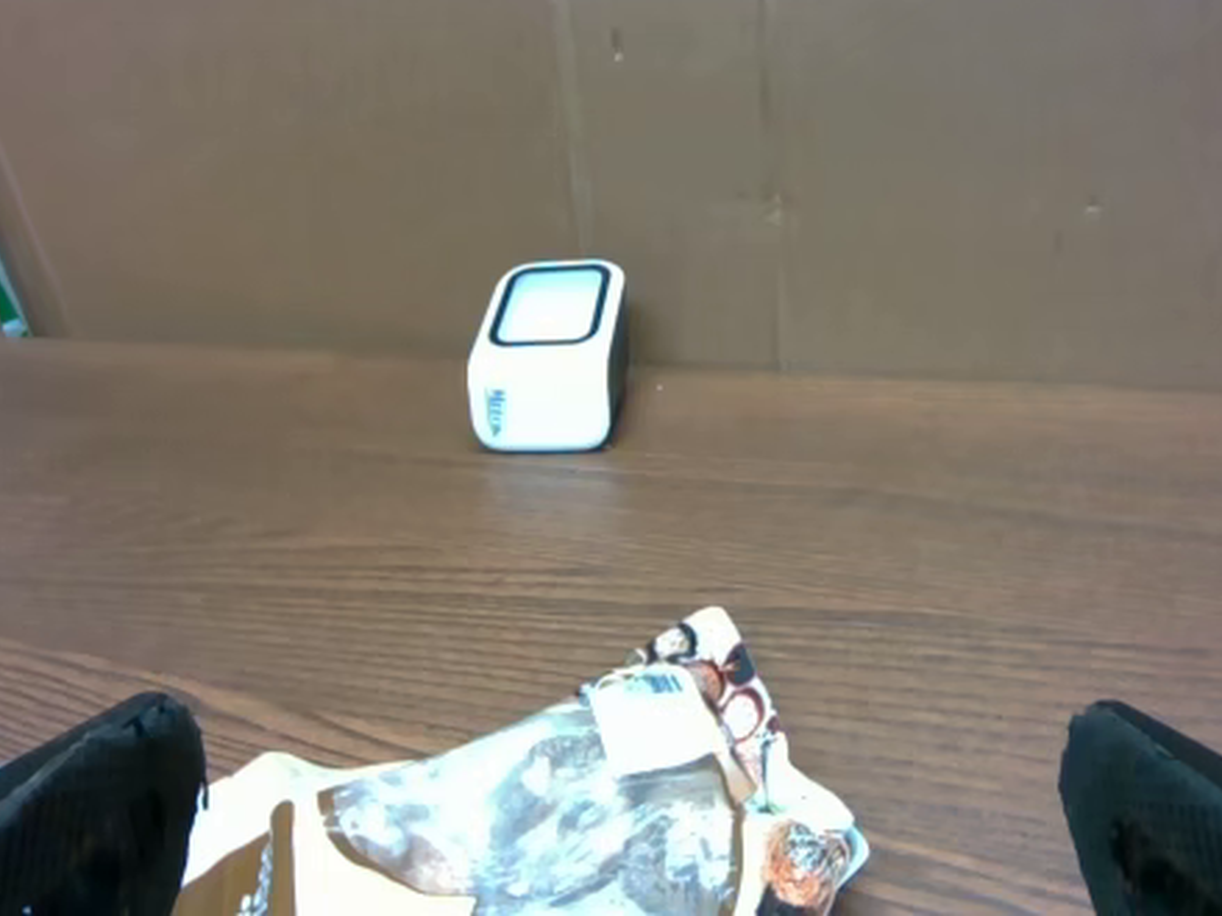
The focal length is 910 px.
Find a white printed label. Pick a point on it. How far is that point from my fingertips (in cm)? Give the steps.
Where the fingertips would meet: pixel (635, 743), depth ≈ 9.5 cm
White printed label: pixel (655, 719), depth ≈ 30.9 cm
Forward = object depth − fingertip depth = 30.9 − 9.5 = 21.4 cm
Right of the fingertips ≈ 0.6 cm
Down from the fingertips ≈ 7.1 cm
Distance = √(forward² + right² + down²) = √(21.4² + 0.6² + 7.1²) = 22.6 cm
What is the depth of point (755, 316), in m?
0.642
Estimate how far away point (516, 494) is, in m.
0.524
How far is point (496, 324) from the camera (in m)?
0.582
